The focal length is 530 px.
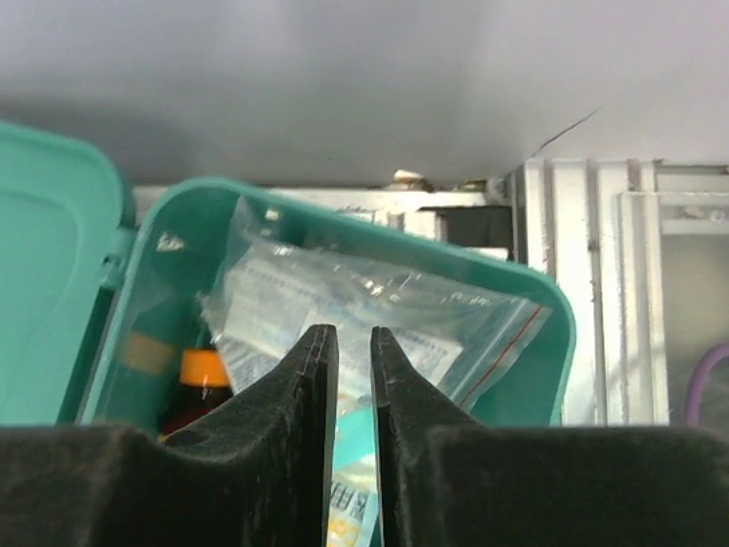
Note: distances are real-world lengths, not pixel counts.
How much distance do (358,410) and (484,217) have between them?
0.164m

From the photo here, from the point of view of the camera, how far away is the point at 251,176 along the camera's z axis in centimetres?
32.6

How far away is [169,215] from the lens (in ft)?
0.590

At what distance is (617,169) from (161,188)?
28.7 cm

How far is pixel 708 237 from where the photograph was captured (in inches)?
13.12

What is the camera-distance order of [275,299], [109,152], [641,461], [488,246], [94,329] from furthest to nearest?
[488,246], [109,152], [275,299], [94,329], [641,461]

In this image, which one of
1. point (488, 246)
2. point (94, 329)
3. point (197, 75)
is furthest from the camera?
point (488, 246)

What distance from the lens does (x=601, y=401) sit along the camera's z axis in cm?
31.8

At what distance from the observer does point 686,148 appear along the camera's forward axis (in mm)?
305

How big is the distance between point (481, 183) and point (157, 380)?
0.798ft

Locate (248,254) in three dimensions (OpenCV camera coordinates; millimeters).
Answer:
(-48, -8, 218)

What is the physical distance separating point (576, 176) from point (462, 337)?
17.2 cm

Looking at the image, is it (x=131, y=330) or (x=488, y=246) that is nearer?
(x=131, y=330)

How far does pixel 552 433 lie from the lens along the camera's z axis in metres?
0.033

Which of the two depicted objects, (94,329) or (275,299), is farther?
(275,299)

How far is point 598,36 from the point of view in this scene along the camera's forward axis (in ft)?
0.593

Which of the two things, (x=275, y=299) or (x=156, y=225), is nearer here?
(x=156, y=225)

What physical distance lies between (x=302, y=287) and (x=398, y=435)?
0.151 meters

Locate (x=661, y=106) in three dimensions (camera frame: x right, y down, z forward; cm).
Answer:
(13.9, -7.8, 24.2)

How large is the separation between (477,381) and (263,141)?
0.519ft

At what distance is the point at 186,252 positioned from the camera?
22.0cm

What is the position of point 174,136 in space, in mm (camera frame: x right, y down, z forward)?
(-93, -68, 259)

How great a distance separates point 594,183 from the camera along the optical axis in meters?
0.329
